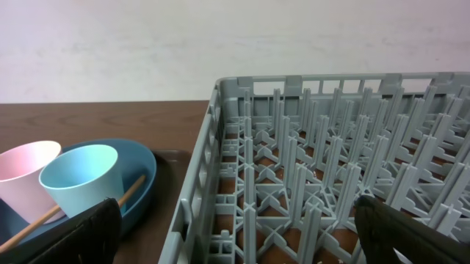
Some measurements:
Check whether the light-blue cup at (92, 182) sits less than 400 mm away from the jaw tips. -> yes
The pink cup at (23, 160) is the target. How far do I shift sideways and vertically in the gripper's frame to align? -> left 265 mm; down 87 mm
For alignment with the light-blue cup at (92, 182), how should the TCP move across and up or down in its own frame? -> left 141 mm; down 74 mm
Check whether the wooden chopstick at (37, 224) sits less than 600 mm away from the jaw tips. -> yes
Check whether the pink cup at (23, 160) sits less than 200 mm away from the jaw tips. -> no
